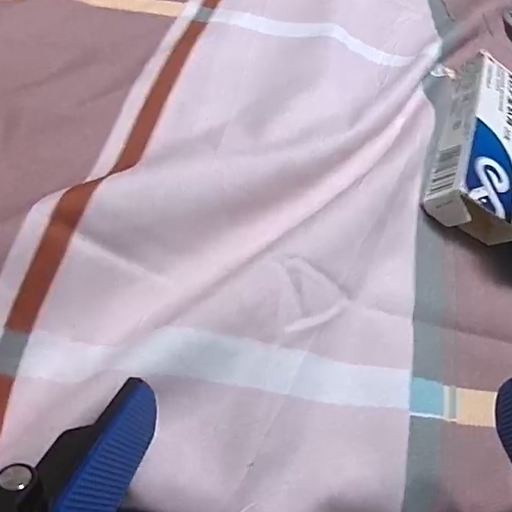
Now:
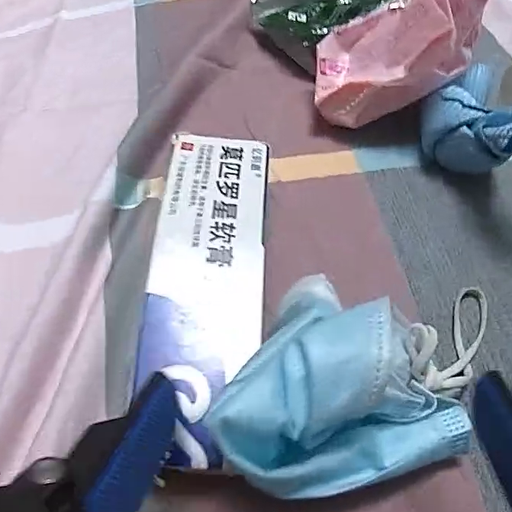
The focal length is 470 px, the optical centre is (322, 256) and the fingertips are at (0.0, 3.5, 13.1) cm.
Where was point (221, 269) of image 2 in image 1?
out of view
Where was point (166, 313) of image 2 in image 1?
[488, 133]
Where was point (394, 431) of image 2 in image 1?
out of view
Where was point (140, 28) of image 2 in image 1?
out of view
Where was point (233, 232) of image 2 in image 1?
out of view
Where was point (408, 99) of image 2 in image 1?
out of view
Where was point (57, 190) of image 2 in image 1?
[381, 37]
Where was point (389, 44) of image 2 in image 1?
out of view
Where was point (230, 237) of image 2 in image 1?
out of view
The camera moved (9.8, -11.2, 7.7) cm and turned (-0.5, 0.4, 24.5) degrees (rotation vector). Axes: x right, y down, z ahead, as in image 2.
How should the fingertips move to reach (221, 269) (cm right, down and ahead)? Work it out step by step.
Match in image 1: out of view, so can't triangulate
Depth by eye ~ 15.8 cm
Right of the camera = (x - centre x) * depth / focal length = (221 - 322) * 15.8 / 470 = -3.4 cm
Down from the camera = (y - centre y) * depth / focal length = (269 - 256) * 15.8 / 470 = 0.4 cm
From the fingertips = (right, down, depth) - fingertips = (-3.4, 0.4, 15.8) - (0.0, 3.5, 13.1) = (-3.4, -3.1, 2.7) cm
Between the fingers? no
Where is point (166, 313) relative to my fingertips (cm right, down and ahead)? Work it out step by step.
Match in image 1: (488, 133)
Lens distortion: noticeable, but triangulation still works here
With the camera's turn undone = (488, 133) rotated by (0.5, -0.4, -24.5) degrees = (418, 72)
Shift in x = 418 - 166 = 252 px
Pixels from centre = 418 - 322 = 96 px
Depth = (focal length * move right - pixels from centre * move ahead) / shift = (470 * 9.8 - 96 * 7.7) / 252 = (4606 - 739.2) / 252 = 3866.8 / 252 = 15.3 cm
Right of the camera ~ -5.3 cm
Down from the camera ~ 2.0 cm
From the fingertips = (right, down, depth) - fingertips = (-5.3, 2.0, 15.3) - (0.0, 3.5, 13.1) = (-5.3, -1.5, 2.2) cm
Between the fingers? no
